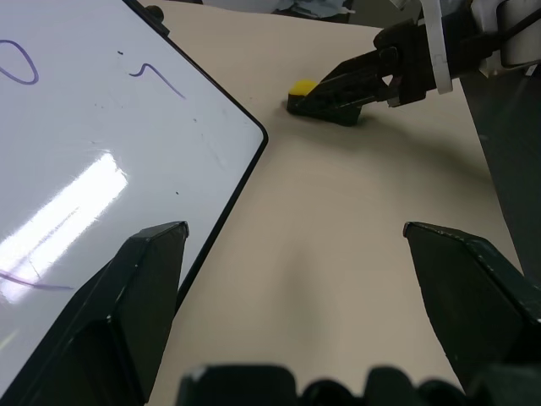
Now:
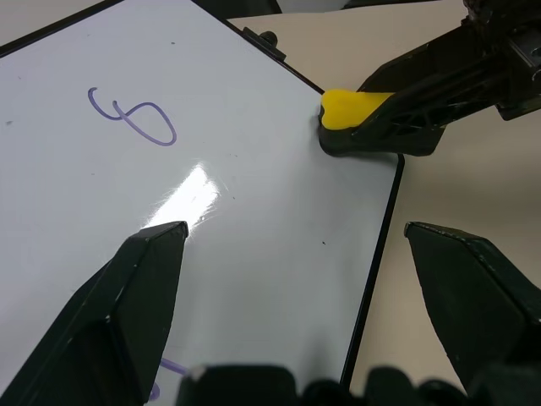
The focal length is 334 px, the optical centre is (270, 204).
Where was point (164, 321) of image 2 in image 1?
on the gripper
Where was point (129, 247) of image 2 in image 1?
on the gripper
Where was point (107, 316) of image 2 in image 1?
on the gripper
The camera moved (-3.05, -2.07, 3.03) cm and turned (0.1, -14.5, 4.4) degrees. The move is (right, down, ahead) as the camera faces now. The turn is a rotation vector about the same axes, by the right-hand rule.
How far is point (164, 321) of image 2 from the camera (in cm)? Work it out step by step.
Match in image 1: it moves with the camera, so can't triangulate
Depth by eye ≈ 8.3 cm
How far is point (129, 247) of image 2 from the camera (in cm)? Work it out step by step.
Match in image 1: it moves with the camera, so can't triangulate
Depth by eye ≈ 7.6 cm
